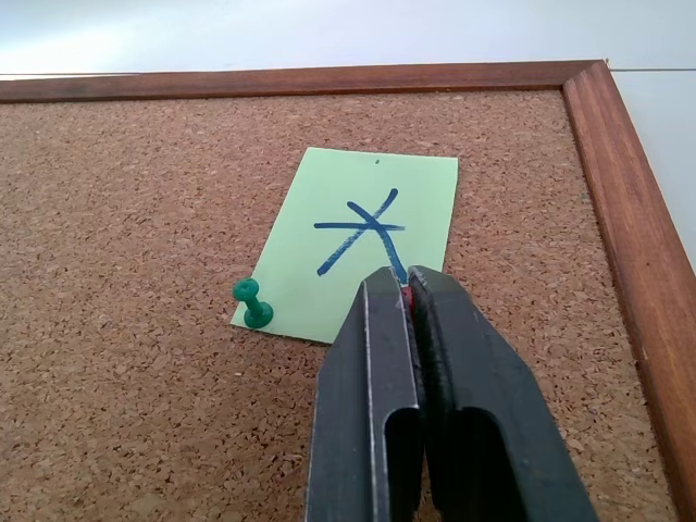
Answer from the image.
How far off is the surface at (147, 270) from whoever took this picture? 5.2 inches
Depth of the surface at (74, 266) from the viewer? 5.3 inches
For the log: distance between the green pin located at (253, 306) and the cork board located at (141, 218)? 2.5 inches
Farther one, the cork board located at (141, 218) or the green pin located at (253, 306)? the cork board
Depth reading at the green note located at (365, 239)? 5.1 inches
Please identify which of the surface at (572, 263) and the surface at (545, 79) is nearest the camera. the surface at (572, 263)
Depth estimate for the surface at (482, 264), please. 4.8 inches
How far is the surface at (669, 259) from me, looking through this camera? 4.4 inches
